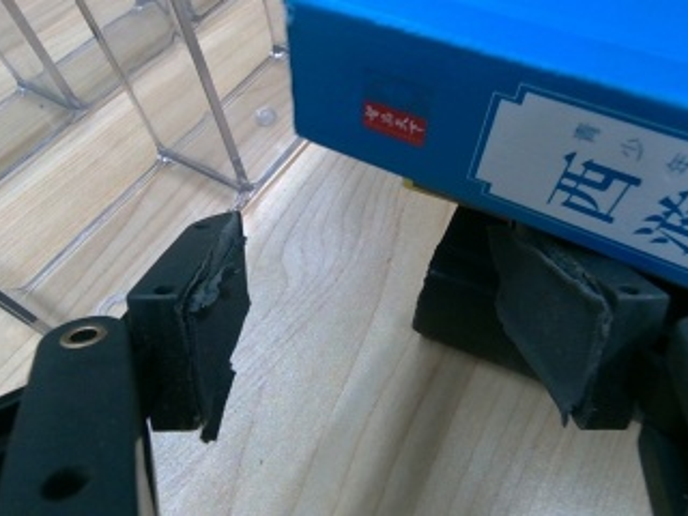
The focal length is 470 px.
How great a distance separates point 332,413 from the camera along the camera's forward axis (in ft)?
0.45

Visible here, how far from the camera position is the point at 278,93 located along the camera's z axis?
217 millimetres

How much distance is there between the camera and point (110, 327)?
71 mm

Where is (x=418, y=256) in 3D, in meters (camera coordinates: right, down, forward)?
(0.026, 0.000, 0.166)

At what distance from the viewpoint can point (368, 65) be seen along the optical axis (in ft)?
0.25

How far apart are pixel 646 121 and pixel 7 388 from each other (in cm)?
18.1

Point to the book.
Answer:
(579, 119)

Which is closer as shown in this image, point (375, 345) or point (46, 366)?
point (46, 366)

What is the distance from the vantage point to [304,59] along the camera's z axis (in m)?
0.08

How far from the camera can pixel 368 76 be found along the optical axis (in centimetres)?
7.7

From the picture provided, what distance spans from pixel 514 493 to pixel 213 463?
3.29 inches

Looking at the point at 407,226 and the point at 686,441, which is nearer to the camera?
the point at 686,441

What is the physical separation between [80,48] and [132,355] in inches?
9.45

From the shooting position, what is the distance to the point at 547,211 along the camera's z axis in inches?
2.81

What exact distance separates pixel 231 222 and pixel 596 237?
68 millimetres

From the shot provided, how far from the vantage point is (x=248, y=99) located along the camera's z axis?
21.6 centimetres

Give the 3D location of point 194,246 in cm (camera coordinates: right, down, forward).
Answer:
(-2.8, -0.2, 8.8)

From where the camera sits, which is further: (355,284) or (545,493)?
(355,284)
